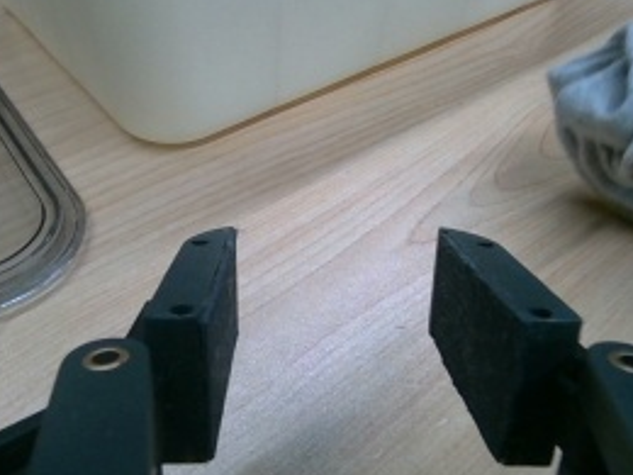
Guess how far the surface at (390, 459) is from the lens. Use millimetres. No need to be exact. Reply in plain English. The camera sees the surface at (390, 459) at a depth of 122 mm.
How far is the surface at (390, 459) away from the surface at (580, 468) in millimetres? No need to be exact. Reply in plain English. Measured in 3D, the distance from the surface at (390, 459) to the surface at (580, 468) is 61 mm.
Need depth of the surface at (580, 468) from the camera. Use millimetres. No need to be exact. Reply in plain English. The distance from the camera to the surface at (580, 468) is 68 mm.
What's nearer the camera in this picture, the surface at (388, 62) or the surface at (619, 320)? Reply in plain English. In the depth comparison of the surface at (388, 62) and the surface at (619, 320), the closer one is the surface at (619, 320).
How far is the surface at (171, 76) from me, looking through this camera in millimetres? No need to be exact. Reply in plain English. The camera's distance to the surface at (171, 76) comes out to 171 mm.
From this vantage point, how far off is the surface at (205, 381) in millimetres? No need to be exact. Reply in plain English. In camera coordinates, the surface at (205, 381) has a depth of 72 mm.
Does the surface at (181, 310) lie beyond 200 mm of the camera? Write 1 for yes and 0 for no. 0
